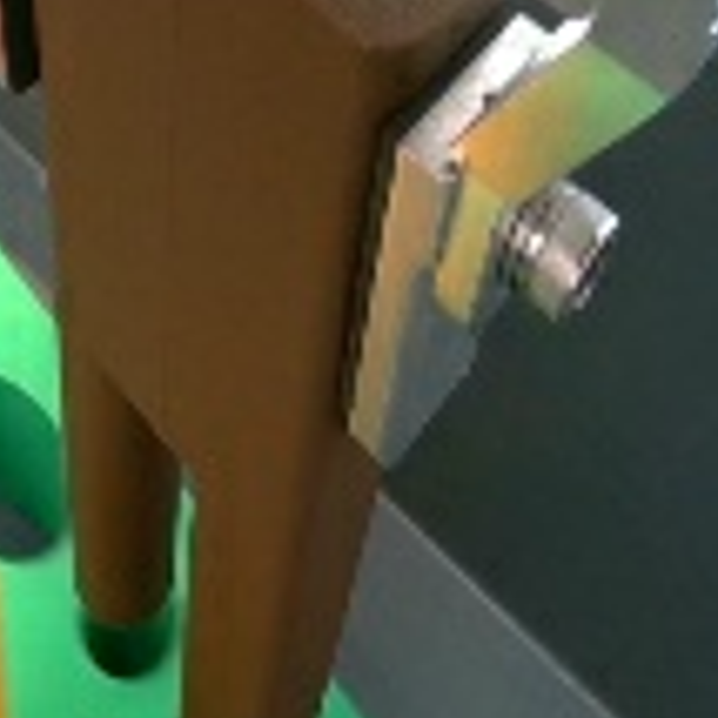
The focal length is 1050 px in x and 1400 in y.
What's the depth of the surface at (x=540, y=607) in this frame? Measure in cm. 34.7 centimetres
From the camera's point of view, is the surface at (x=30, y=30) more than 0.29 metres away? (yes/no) No
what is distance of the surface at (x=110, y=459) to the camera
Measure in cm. 19.3 centimetres
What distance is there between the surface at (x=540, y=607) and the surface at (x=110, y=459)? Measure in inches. 7.5 inches
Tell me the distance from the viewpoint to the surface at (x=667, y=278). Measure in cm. 29.9 centimetres
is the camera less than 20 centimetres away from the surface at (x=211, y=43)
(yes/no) Yes
